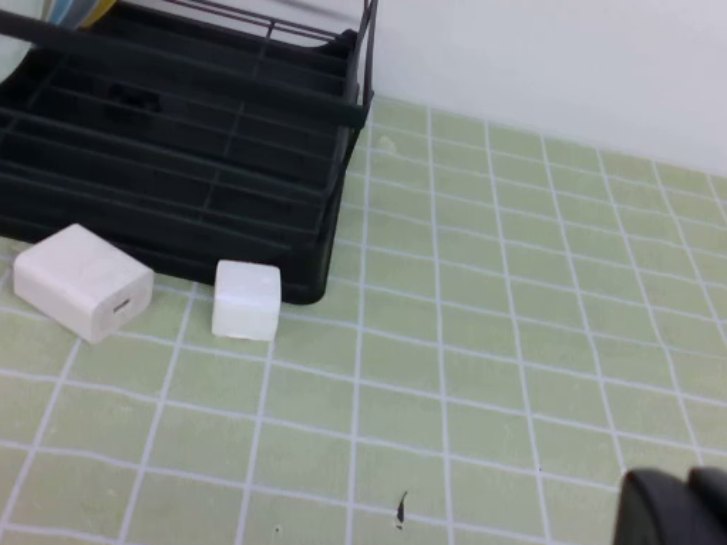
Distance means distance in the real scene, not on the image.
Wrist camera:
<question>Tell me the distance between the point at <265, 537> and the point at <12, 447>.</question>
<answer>0.119 metres</answer>
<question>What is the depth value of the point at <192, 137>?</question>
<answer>0.568 metres</answer>
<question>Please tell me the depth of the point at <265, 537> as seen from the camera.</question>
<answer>0.378 metres</answer>
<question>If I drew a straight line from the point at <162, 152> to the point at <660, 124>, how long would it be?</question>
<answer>0.436 metres</answer>
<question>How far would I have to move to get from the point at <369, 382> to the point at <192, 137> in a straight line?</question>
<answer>0.213 metres</answer>
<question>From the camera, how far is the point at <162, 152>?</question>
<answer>0.522 metres</answer>
